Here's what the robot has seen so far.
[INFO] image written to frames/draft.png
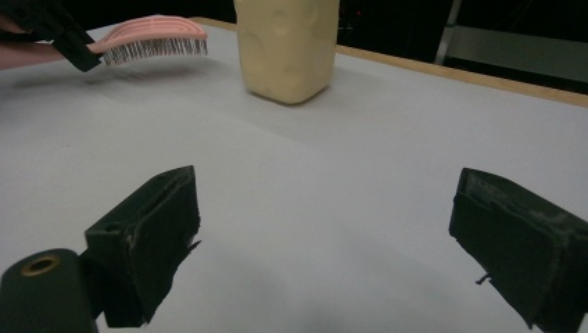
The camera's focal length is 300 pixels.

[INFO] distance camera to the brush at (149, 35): 33 cm.
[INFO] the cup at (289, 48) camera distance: 27 cm.
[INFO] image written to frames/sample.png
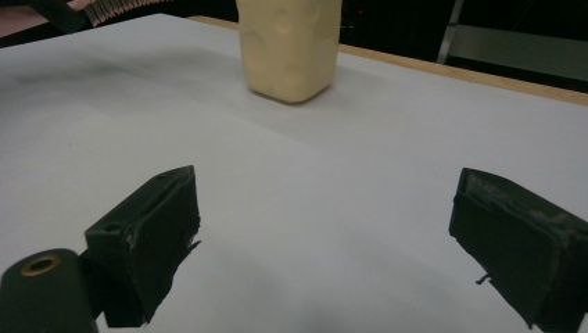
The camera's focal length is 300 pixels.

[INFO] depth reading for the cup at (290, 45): 27 cm.
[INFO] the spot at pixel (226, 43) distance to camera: 47 cm.
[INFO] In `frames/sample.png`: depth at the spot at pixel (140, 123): 28 cm.
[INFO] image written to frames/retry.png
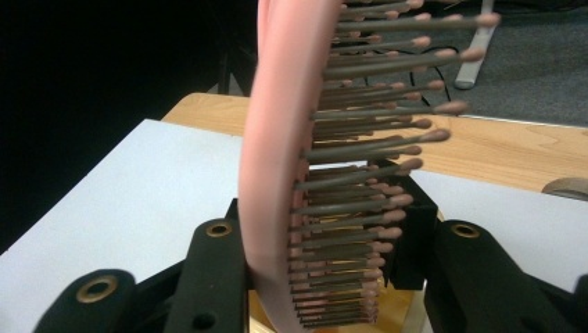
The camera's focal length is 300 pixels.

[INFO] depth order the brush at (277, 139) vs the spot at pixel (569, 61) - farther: The spot at pixel (569, 61).
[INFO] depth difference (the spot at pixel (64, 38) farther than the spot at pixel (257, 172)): 79 cm.
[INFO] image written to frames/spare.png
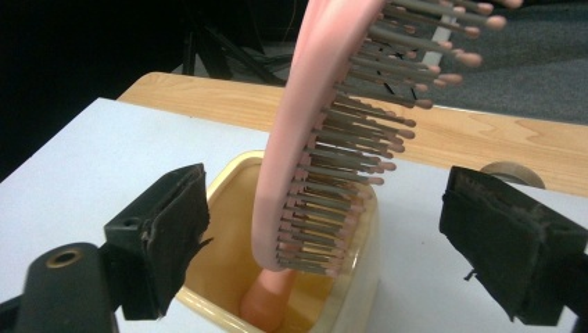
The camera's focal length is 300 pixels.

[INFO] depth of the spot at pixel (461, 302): 19 cm.
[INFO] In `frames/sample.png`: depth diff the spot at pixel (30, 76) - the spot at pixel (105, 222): 31 cm.
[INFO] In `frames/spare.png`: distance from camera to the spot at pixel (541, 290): 7 cm.
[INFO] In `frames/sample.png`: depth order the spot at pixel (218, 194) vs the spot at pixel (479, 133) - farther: The spot at pixel (479, 133).
